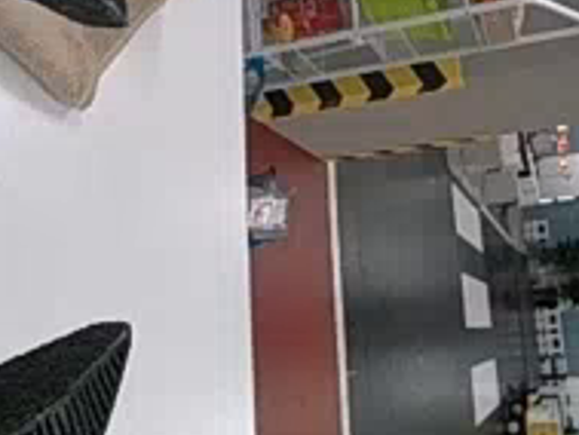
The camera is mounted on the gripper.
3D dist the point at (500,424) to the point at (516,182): 3.33 m
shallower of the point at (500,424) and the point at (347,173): the point at (347,173)
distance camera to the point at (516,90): 2.33 m
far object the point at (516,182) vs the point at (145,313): the point at (516,182)
